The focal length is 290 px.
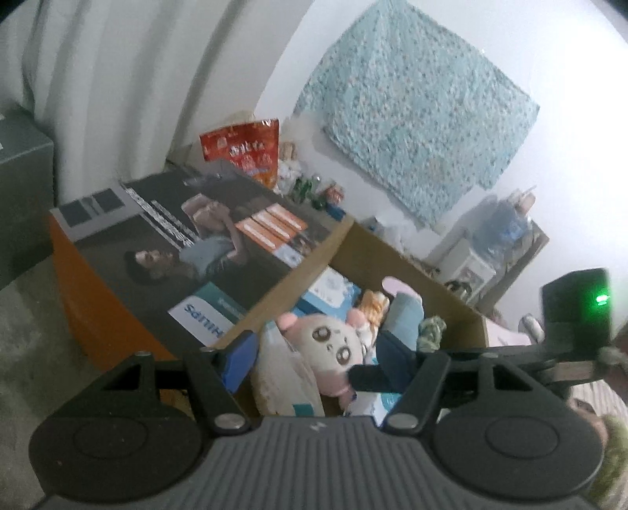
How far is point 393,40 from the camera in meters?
1.36

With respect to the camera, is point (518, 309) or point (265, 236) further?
point (518, 309)

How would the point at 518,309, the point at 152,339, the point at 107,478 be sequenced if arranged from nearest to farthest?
the point at 107,478
the point at 152,339
the point at 518,309

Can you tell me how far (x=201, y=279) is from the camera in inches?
17.34

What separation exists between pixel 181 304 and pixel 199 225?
0.657 feet

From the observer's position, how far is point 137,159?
1077 millimetres

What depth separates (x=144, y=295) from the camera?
0.36m

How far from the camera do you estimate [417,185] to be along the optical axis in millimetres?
1799

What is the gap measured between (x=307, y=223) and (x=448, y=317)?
42.2cm

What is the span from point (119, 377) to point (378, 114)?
74.34 inches

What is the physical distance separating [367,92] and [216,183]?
1.37m

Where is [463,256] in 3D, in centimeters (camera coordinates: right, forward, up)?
(96.5, 177.1, 7.7)

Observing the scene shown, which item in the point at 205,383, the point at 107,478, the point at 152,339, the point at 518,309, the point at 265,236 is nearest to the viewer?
the point at 107,478

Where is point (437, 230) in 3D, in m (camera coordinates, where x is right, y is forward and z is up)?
(0.846, 1.931, 0.263)

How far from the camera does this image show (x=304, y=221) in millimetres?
745

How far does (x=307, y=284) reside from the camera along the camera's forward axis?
40.7cm

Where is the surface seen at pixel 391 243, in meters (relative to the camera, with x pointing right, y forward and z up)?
(0.486, 1.867, 0.160)

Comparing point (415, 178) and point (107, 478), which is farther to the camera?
point (415, 178)

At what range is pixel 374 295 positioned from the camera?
0.46 m

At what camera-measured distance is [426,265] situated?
2.03 metres

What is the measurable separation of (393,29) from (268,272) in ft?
5.82

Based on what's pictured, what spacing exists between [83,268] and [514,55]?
2.28 m

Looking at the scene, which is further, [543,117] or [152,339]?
[543,117]
